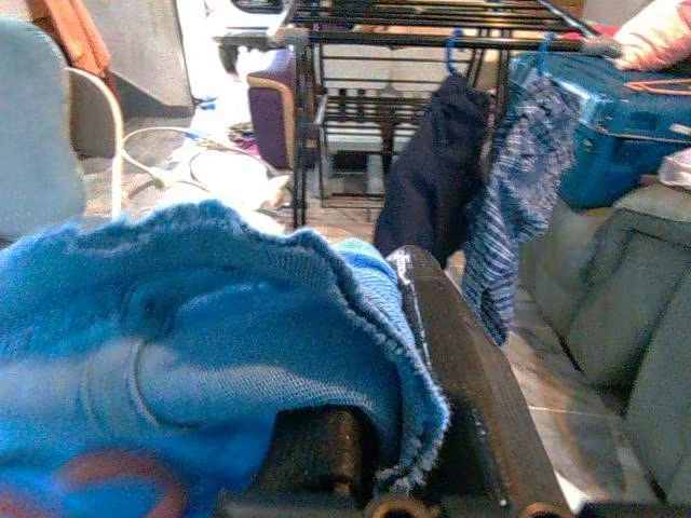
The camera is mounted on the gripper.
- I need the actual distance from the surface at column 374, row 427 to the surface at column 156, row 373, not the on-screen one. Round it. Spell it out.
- three centimetres
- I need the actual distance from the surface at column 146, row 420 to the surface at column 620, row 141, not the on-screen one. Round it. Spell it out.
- one hundred seven centimetres
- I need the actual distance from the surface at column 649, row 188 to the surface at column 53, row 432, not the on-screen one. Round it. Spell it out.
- one hundred six centimetres
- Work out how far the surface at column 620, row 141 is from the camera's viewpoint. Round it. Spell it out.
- ninety-one centimetres
